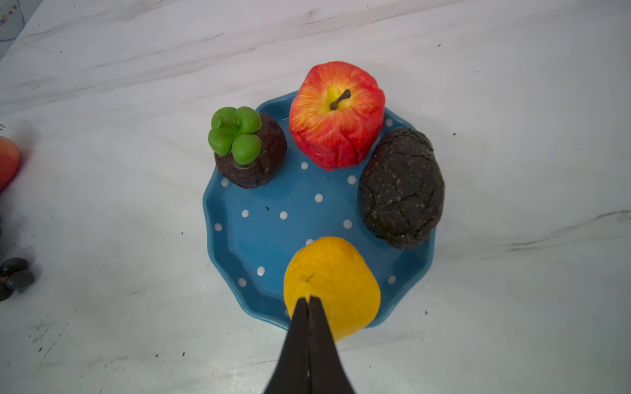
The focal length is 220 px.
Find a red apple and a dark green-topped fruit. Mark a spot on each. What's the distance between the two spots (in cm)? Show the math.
Red apple: at (338, 105), depth ≈ 14.3 cm
Dark green-topped fruit: at (246, 136), depth ≈ 15.8 cm
Gap in the image plane ≈ 6.5 cm
Depth gap = 15.8 - 14.3 = 1.5 cm
Straight-line distance = √(gap in the image plane² + depth gap²) = √(6.5² + 1.5²) = 6.7 cm
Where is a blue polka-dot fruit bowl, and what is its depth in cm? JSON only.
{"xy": [264, 222], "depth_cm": 20.0}
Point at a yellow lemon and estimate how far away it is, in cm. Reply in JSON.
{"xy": [329, 273], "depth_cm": 11.4}
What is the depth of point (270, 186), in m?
0.206
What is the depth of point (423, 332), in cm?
16.6
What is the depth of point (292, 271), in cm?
12.2
